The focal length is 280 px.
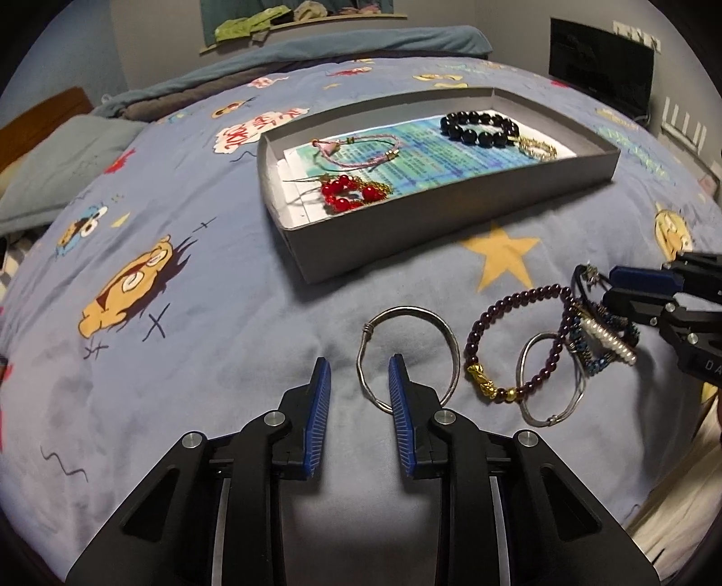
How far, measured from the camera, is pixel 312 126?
0.238 m

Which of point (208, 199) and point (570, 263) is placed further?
point (208, 199)

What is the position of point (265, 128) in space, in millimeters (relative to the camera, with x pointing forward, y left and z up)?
(312, 131, 232)

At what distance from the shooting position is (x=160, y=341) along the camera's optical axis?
4.61 inches

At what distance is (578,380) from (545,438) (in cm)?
3.8

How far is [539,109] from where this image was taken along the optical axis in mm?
210

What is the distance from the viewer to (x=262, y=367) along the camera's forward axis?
0.365 ft

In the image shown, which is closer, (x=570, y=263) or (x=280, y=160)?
(x=570, y=263)

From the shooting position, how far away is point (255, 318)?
0.127 metres

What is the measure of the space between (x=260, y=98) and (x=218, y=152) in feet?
1.124

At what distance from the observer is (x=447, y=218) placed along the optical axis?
135mm

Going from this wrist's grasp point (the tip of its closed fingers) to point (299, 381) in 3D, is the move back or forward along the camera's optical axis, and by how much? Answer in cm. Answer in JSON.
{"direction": "back", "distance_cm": 2.2}

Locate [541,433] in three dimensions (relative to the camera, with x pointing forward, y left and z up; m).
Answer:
(0.099, -0.085, -0.064)

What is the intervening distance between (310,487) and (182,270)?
0.147 metres

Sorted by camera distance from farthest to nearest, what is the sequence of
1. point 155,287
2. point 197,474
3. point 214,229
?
point 214,229 → point 155,287 → point 197,474

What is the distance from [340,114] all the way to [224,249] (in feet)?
0.608

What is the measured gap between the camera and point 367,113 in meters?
0.245

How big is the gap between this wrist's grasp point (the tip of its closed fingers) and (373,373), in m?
0.021

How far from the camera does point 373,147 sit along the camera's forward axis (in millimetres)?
227

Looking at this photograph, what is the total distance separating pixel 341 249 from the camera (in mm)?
127

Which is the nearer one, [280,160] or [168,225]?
[168,225]

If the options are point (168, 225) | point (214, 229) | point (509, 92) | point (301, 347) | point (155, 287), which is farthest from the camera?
point (509, 92)

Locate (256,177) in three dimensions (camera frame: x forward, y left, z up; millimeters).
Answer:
(219, 94, 107)

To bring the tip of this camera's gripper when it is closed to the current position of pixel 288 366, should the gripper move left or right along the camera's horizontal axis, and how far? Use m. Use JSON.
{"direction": "left", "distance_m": 0.030}

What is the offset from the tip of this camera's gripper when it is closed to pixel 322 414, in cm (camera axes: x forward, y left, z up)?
(-4.0, 1.3, -0.6)

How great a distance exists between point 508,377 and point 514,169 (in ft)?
0.353
